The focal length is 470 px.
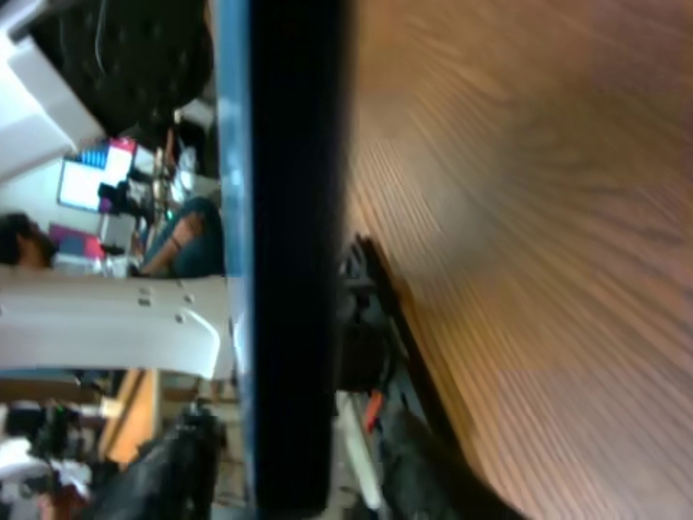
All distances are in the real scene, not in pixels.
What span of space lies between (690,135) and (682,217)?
47 mm

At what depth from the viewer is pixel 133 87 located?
0.641 ft

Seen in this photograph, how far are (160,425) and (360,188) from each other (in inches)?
53.74

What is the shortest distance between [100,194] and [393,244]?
251.0 centimetres

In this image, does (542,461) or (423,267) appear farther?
(423,267)

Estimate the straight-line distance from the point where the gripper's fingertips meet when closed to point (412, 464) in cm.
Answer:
2.3

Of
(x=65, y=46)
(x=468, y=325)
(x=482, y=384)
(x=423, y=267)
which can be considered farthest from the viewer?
(x=423, y=267)

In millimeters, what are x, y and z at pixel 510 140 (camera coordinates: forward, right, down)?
(387, 131, -96)

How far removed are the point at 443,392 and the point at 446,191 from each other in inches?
7.04

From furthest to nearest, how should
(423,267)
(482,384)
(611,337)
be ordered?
(423,267) > (482,384) > (611,337)

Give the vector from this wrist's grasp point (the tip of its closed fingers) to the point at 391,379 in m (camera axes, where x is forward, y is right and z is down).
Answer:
(0.314, 0.046, 0.068)

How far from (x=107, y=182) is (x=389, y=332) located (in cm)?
265.8

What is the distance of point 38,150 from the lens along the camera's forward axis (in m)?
0.205

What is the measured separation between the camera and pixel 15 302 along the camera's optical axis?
278 mm

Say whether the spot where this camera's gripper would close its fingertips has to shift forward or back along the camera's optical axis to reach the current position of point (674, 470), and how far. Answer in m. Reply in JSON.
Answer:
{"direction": "forward", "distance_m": 0.146}

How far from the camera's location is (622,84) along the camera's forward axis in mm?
313

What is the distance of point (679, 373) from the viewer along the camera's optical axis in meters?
0.249

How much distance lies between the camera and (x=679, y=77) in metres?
0.284

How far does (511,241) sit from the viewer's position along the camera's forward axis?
363 millimetres

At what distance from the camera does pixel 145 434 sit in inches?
62.36

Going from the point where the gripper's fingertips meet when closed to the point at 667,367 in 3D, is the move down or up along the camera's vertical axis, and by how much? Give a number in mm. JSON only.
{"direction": "down", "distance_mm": 21}

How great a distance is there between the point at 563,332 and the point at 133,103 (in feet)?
0.922

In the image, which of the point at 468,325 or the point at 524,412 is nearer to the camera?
the point at 524,412

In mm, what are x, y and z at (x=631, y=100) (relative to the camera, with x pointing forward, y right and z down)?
(306, 178, -100)

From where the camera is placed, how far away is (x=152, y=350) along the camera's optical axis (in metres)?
0.320

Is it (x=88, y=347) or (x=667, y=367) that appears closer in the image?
(x=667, y=367)

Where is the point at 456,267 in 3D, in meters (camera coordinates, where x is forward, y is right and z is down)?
(0.406, 0.092, 0.007)
